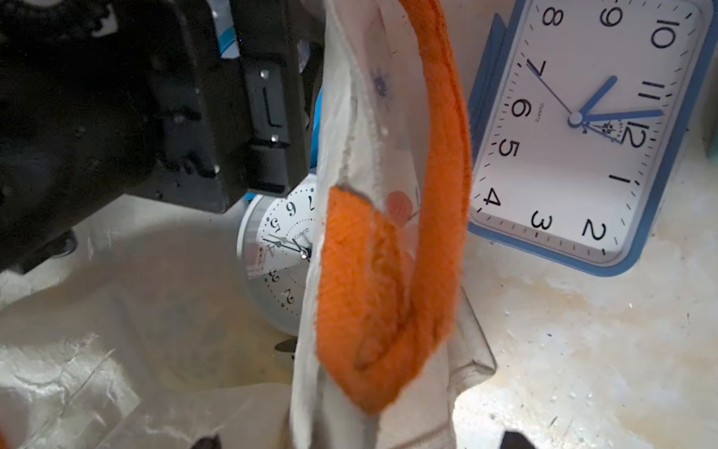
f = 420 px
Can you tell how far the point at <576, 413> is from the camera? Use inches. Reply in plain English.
From where the picture was taken, the point at <576, 413> is about 10.3 inches away.
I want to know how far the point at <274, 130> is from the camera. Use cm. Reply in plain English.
Looking through the camera, the point at <274, 130> is about 15.3 centimeters away.
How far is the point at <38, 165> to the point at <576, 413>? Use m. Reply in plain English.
The 3D distance between the point at <38, 165> and the point at <576, 413> comes to 0.293 meters.
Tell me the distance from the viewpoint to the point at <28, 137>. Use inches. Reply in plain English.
From the lens, the point at <28, 137> is about 4.2 inches away.
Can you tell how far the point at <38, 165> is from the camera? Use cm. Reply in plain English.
The point at <38, 165> appears at a camera distance of 11.1 centimeters.
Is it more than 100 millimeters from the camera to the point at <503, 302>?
yep
